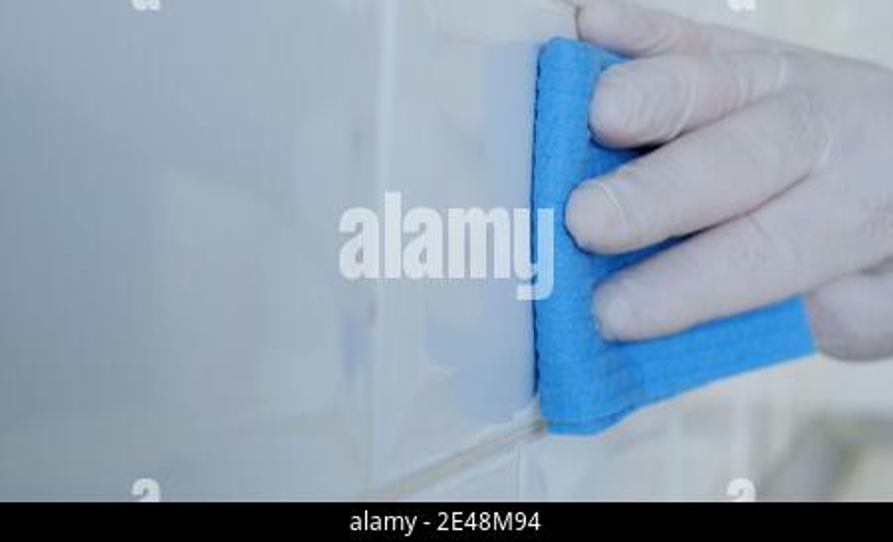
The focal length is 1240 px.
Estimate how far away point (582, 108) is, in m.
0.348
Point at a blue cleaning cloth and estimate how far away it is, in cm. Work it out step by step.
Position in the image: (566, 314)
Edges: (542, 52), (665, 398)
Size in the image = √((665 − 542)² + (398 − 52)²) = 367 px
Real size ≈ 10.5 cm
Depth = focal length × real size ÷ size in the image = 1240 × 10.5 ÷ 367 = 35.5 cm
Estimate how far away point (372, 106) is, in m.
0.302
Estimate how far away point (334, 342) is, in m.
0.297
